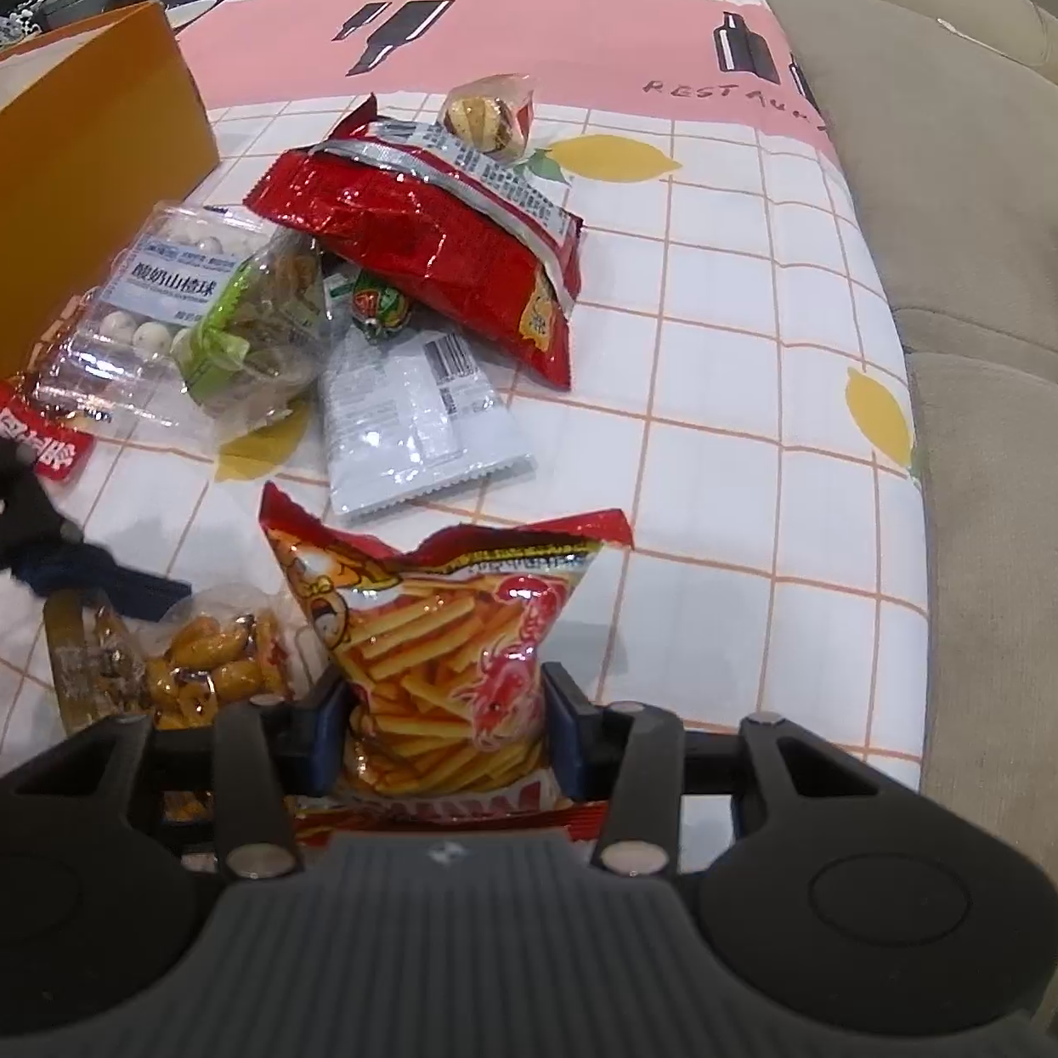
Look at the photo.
1. Moving rightward in the image from the green pack, is the gripper heading away from or toward the white packet at (417,421)?
A) toward
B) away from
A)
2. If the camera pans steadily, which direction, right or left, makes the green pack drop out of view soonest?
A) left
B) right
B)
